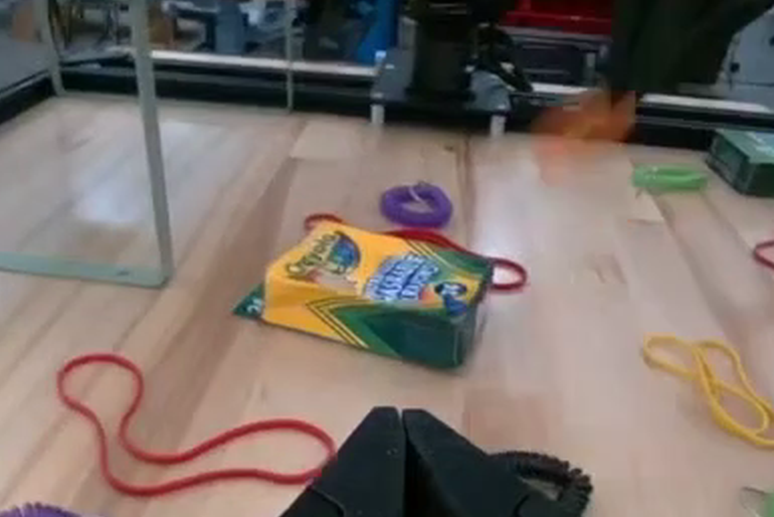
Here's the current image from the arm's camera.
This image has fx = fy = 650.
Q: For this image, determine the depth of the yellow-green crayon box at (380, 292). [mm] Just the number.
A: 307
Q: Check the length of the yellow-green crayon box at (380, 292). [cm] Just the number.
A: 10.2
